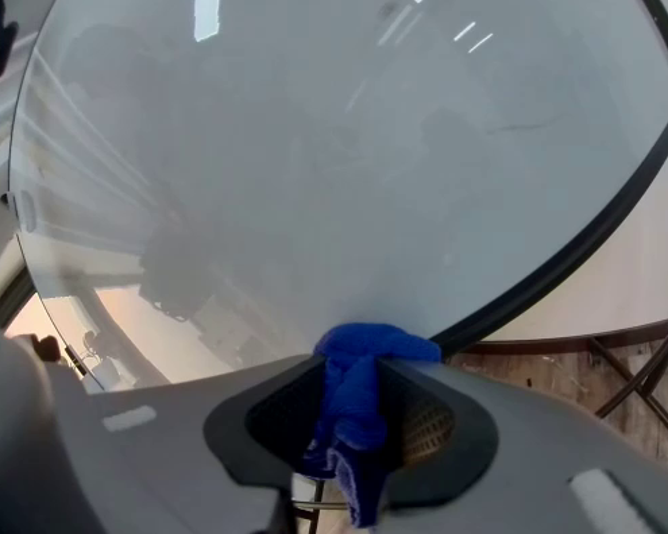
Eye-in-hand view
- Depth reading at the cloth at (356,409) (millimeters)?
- 90 mm
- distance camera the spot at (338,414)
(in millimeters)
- 91 mm
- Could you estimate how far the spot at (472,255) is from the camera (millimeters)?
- 84 mm
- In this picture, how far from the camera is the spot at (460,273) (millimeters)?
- 88 mm
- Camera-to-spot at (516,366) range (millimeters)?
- 654 mm
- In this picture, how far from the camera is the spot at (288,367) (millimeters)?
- 88 mm
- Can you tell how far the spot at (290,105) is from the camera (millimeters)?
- 72 mm
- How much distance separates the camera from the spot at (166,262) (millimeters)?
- 115 mm
